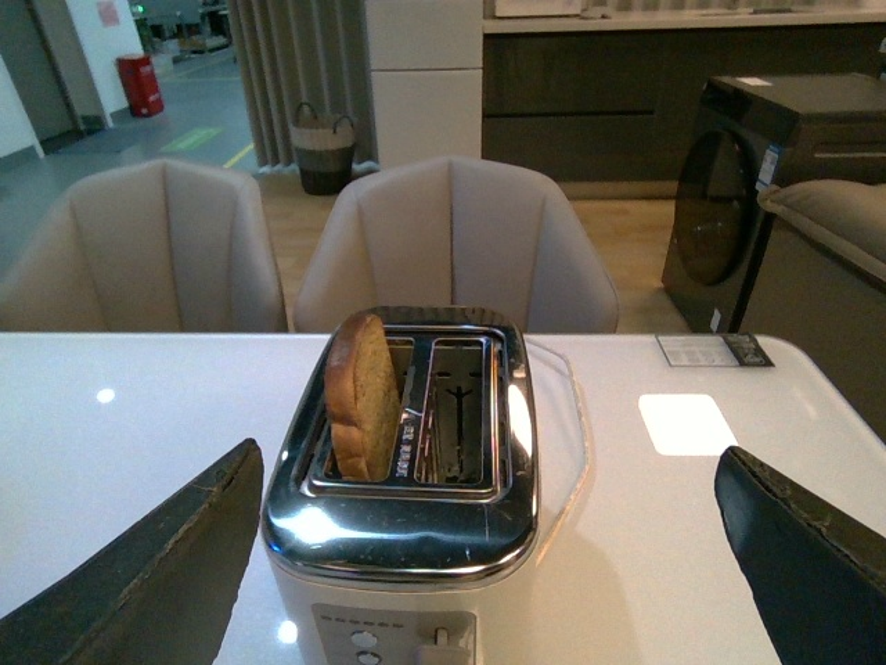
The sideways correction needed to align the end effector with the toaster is 2.8 cm to the left.
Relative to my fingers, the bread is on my left.
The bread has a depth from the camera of 32.8 cm.
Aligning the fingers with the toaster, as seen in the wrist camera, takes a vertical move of 15.5 cm down.
